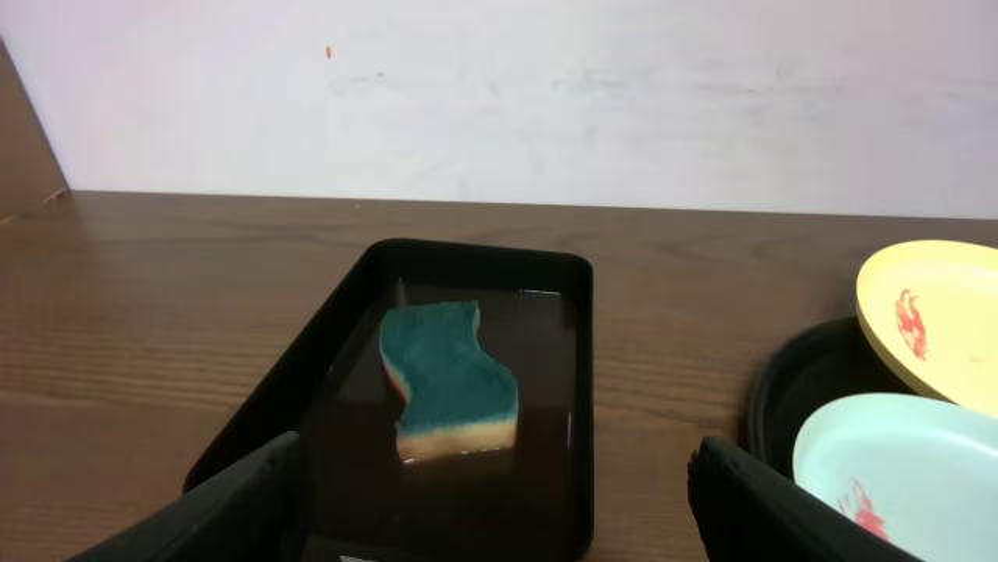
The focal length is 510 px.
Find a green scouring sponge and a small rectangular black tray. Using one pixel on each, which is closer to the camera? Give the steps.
Green scouring sponge: at (456, 384), depth ≈ 30.4 cm
Small rectangular black tray: at (484, 506), depth ≈ 26.6 cm
Comparison: 26.6 < 30.4
Closer to the camera: small rectangular black tray
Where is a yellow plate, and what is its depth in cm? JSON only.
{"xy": [927, 283], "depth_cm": 39.6}
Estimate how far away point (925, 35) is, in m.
0.51
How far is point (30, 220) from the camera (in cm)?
54.5
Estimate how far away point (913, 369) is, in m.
0.33
